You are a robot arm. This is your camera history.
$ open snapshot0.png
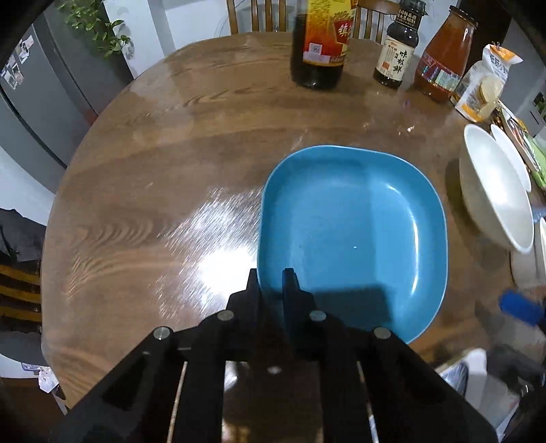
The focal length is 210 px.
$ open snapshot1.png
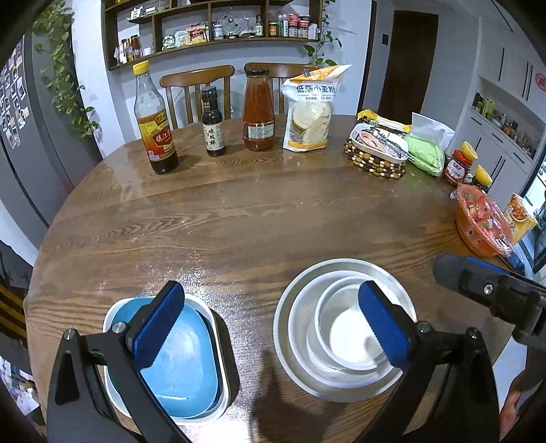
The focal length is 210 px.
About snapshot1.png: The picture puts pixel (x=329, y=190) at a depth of 368 mm.
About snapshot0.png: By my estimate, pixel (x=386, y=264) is 125 mm from the camera.
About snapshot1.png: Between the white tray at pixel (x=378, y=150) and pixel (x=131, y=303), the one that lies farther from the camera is the white tray at pixel (x=378, y=150).
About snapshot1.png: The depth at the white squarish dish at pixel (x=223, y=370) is 153 mm.
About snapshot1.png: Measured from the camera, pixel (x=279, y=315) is 166 mm away.
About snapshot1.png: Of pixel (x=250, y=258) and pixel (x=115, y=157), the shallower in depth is pixel (x=250, y=258).
